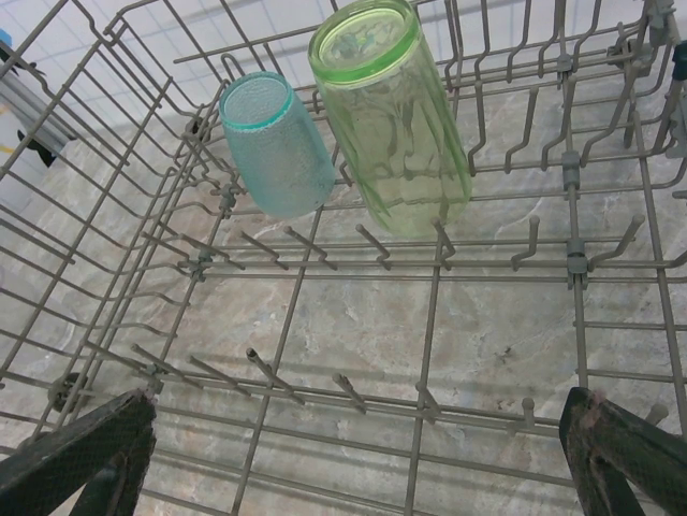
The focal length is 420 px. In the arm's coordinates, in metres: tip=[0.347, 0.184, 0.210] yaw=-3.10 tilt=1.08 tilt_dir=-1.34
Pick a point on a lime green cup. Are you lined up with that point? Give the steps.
Lime green cup: at (380, 86)
Where the gripper would land if lowered straight down: (470, 493)
Offset right in the picture ≈ 0.004 m
Offset up in the picture ≈ 0.166 m
Picture right, in the arm's axes = (cos(yaw), sin(yaw)) = (cos(-3.10), sin(-3.10)) = (-0.999, -0.042)
Picture up, in the arm's axes = (-sin(yaw), cos(yaw)) = (0.042, -0.999)
Move = offset right × picture right + offset up × picture up = 0.004 × (-0.999, -0.042) + 0.166 × (0.042, -0.999) = (0.003, -0.166) m
New position = tip + move = (0.347, 0.184) + (0.003, -0.166) = (0.350, 0.018) m
Length of the move = √(0.003² + (-0.166)²) = 0.166 m
Lined up (within 0.02 m)? 0.166 ≥ 0.02, so no
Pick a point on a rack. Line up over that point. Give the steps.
Rack: at (177, 278)
Where the gripper would land if lowered straight down: (470, 493)
Offset right in the picture ≈ -0.267 m
Offset up in the picture ≈ 0.205 m
Picture right, in the arm's axes = (cos(yaw), sin(yaw)) = (cos(-3.10), sin(-3.10)) = (-0.999, -0.042)
Picture up, in the arm's axes = (-sin(yaw), cos(yaw)) = (0.042, -0.999)
Move = offset right × picture right + offset up × picture up = -0.267 × (-0.999, -0.042) + 0.205 × (0.042, -0.999) = (0.275, -0.194) m
New position = tip + move = (0.347, 0.184) + (0.275, -0.194) = (0.622, -0.010) m
Length of the move = √(0.275² + (-0.194)²) = 0.337 m
Lined up before the move (within 0.02 m)? 0.337 ≥ 0.02, so no
